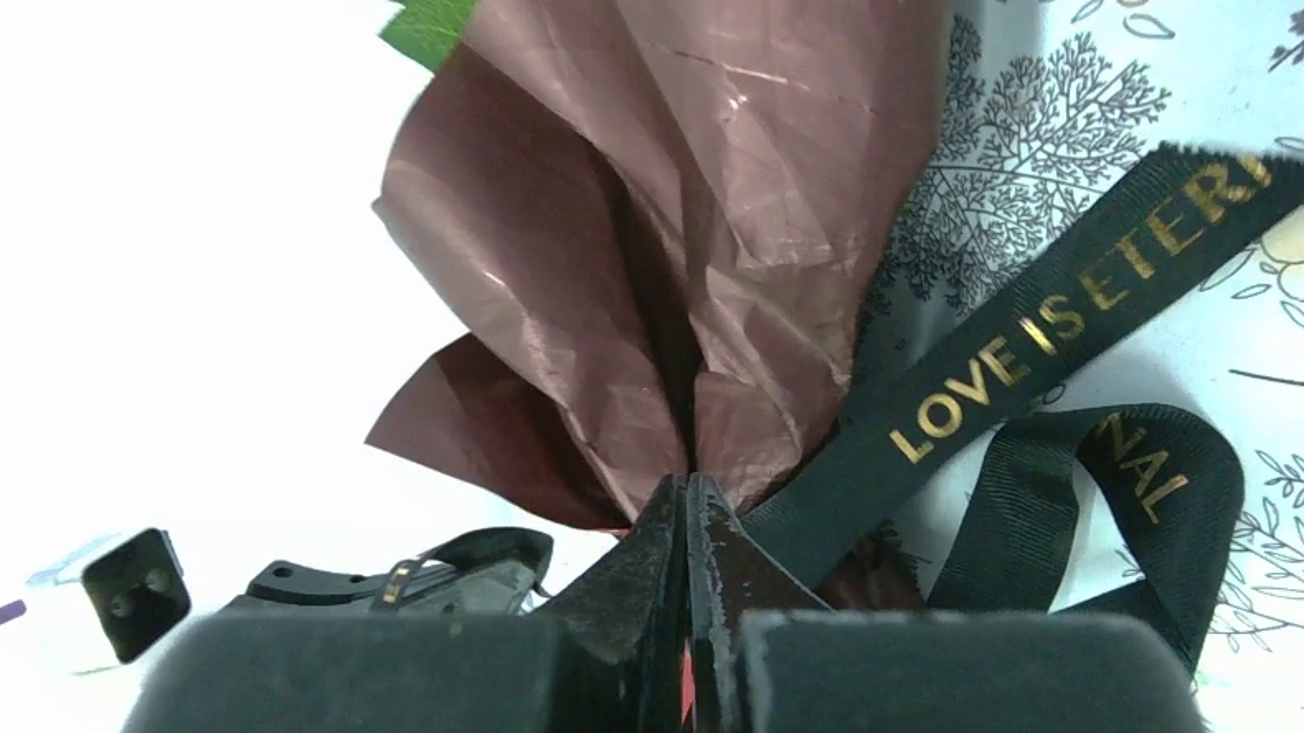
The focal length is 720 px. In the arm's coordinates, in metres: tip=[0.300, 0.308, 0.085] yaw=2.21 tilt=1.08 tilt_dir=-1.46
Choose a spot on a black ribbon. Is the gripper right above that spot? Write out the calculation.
Black ribbon: at (1194, 205)
Going straight down, the gripper lands at: (817, 450)
Offset right in the picture: about 0.048 m
Offset up in the picture: about 0.058 m
Picture right, in the arm's axes = (cos(yaw), sin(yaw)) = (cos(2.21), sin(2.21)) = (-0.597, 0.803)
Picture up, in the arm's axes = (-sin(yaw), cos(yaw)) = (-0.803, -0.597)
Move = offset right * picture right + offset up * picture up = 0.048 * (-0.597, 0.803) + 0.058 * (-0.803, -0.597) = (-0.075, 0.004) m
New position = tip + move = (0.300, 0.308) + (-0.075, 0.004) = (0.225, 0.312) m
Distance to move = sqrt((-0.075)^2 + 0.004^2) = 0.075 m
Lined up (within 0.02 m)? 0.075 >= 0.02, so no
